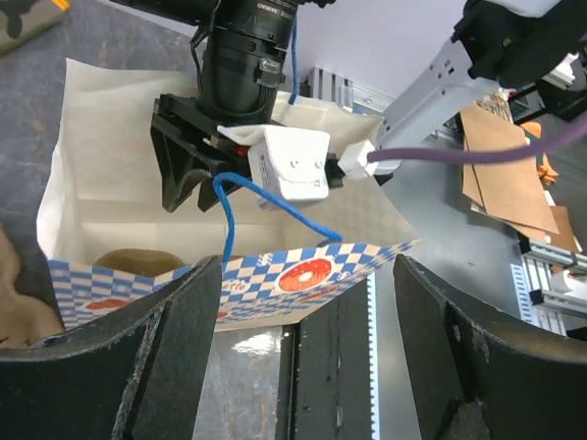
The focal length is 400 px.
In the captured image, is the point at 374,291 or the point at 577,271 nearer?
the point at 374,291

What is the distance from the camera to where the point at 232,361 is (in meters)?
0.51

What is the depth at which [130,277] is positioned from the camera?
244 millimetres

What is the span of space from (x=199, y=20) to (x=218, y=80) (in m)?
0.04

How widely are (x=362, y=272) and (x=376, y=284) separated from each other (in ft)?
1.01

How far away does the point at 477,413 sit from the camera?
0.07 m

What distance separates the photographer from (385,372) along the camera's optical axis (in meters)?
0.59

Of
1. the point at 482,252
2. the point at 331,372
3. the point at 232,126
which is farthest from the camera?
the point at 482,252

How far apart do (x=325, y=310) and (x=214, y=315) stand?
0.47 m

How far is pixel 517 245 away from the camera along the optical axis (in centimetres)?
84.3

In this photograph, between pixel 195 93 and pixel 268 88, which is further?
pixel 195 93

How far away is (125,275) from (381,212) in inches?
8.62

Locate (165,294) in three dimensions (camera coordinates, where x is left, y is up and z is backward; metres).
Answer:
(0.033, -0.020, -0.106)

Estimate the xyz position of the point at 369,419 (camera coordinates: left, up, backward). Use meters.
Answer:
(-0.105, -0.276, -0.549)

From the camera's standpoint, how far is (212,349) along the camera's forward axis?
0.51 meters

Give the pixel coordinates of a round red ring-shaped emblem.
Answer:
(310, 273)

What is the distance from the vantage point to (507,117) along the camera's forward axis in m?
1.02

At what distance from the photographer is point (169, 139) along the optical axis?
1.032 ft
